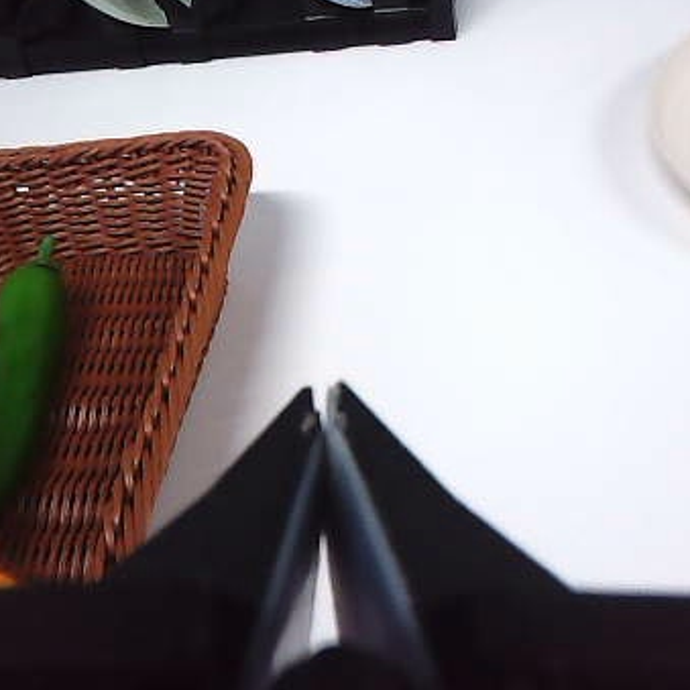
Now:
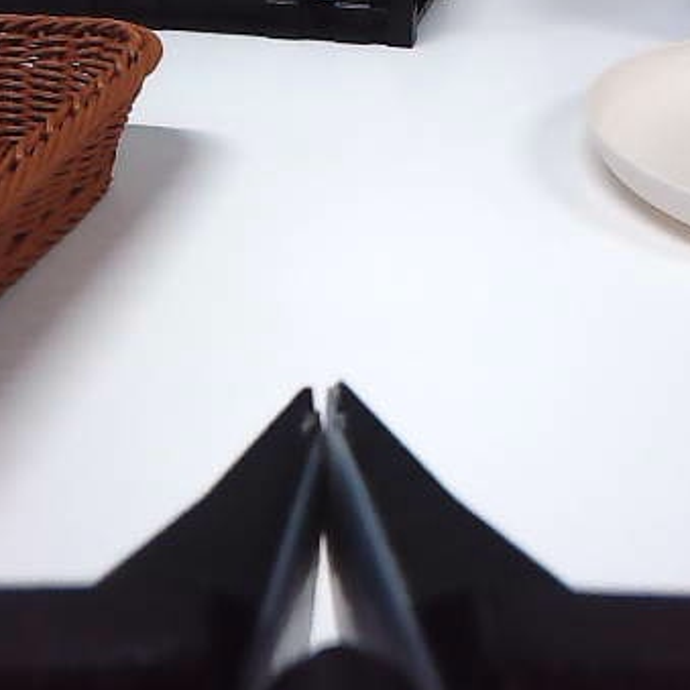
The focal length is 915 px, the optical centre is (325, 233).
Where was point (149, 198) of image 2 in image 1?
[265, 284]
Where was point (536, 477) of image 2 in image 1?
[680, 546]
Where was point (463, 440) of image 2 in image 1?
[610, 517]
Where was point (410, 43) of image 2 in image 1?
[451, 36]
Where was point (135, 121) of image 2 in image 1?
hidden
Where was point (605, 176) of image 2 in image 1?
[675, 180]
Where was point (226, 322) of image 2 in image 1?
hidden
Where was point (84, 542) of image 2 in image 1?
hidden
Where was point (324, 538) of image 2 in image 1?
on the gripper
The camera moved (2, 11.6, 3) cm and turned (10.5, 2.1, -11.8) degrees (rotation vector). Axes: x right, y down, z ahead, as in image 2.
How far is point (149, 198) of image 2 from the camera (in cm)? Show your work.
Same point in image 1: (265, 284)
Lens distortion: small
With the camera's turn undone = (265, 284) rotated by (-10.5, -2.1, 11.8) degrees = (202, 438)
Shift in y = 438 - 198 = 240 px
Pixels from centre = 438 - 233 = 205 px
Depth = (focal length * move down - pixels from centre * move ahead) / shift = (915 * 11.6 - 205 * 3) / 240 = (10614 - 615) / 240 = 9999 / 240 = 41.7 cm
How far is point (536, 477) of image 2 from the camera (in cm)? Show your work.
Same point in image 1: (680, 546)
Lens distortion: small
With the camera's turn undone = (680, 546) rotated by (-10.5, -2.1, 11.8) degrees = (578, 812)
Shift in y = 812 - 477 = 335 px
Pixels from centre = 812 - 233 = 579 px
Depth = (focal length * move down - pixels from centre * move ahead) / shift = (915 * 11.6 - 579 * 3) / 335 = (10614 - 1737) / 335 = 8877 / 335 = 26.5 cm
